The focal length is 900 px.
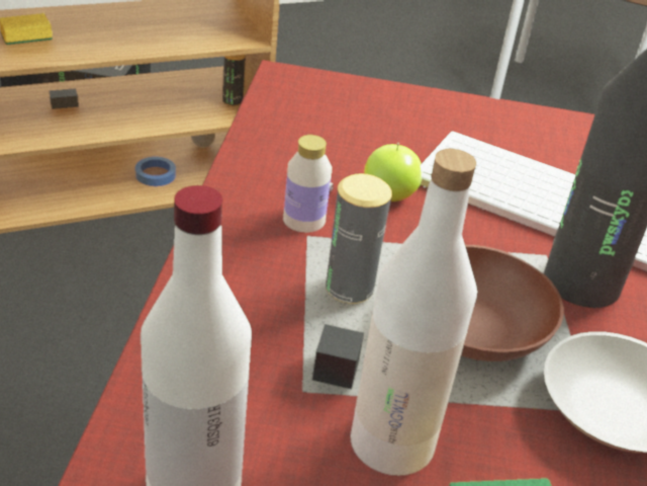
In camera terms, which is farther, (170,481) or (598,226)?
(598,226)

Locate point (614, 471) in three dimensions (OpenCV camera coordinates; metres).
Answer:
(0.261, 0.205, 0.806)

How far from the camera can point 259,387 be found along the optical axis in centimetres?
84.3

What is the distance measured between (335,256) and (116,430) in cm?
27.7

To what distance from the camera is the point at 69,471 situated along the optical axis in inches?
29.49

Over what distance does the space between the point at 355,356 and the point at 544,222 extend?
0.36m

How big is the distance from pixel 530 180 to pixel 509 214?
0.07m

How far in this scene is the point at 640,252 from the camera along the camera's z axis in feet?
3.42

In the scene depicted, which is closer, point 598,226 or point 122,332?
point 598,226

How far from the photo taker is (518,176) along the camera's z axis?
45.10 inches

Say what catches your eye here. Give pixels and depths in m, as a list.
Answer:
- bottle (307, 185): 0.998 m
- cube (338, 356): 0.830 m

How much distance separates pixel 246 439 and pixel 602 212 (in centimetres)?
42.3

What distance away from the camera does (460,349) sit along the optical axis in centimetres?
71.2

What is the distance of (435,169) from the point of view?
62.3 centimetres

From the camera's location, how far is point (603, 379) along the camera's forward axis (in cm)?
89.0

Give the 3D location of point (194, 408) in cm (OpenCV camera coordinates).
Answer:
(-8.9, 11.4, 62.0)

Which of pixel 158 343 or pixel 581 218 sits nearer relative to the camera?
pixel 158 343

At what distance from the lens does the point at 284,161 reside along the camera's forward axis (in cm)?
115.1
